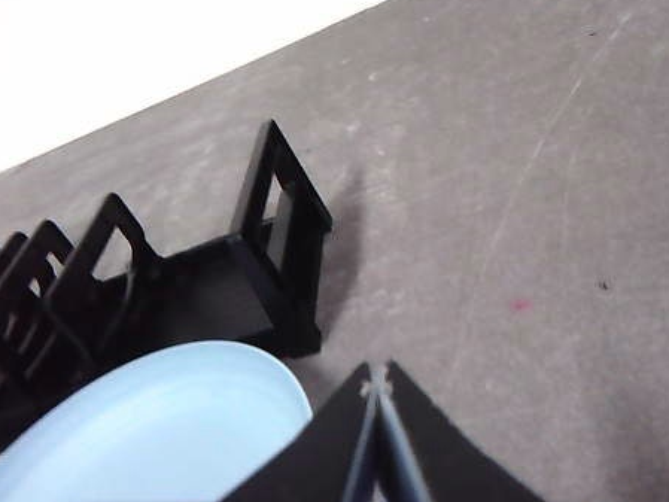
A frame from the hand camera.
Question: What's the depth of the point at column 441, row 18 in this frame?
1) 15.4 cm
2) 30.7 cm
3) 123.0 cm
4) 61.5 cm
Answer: 4)

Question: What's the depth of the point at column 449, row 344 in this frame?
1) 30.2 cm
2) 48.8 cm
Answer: 1)

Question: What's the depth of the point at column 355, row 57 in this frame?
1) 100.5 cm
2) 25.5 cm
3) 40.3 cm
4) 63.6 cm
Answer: 4)

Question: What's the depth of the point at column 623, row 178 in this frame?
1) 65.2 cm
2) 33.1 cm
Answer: 2)

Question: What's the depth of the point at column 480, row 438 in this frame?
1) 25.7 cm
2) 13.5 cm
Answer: 1)

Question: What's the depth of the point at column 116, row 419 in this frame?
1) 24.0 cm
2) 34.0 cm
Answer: 2)

